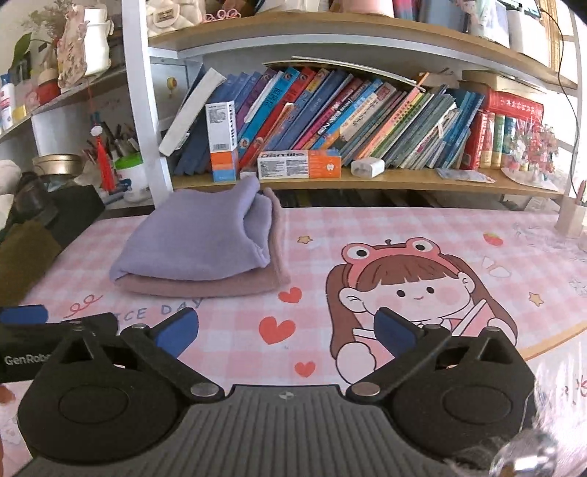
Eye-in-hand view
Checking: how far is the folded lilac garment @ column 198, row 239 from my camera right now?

Approximately 283 millimetres.

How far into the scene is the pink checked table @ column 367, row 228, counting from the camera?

Approximately 379 millimetres.

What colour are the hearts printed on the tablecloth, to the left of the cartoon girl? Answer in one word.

Red

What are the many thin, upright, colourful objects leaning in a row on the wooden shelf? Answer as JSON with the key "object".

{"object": "books"}

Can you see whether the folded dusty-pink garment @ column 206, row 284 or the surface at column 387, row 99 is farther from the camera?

The surface at column 387, row 99.

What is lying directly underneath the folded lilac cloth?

A folded dusty-pink cloth is underneath it.

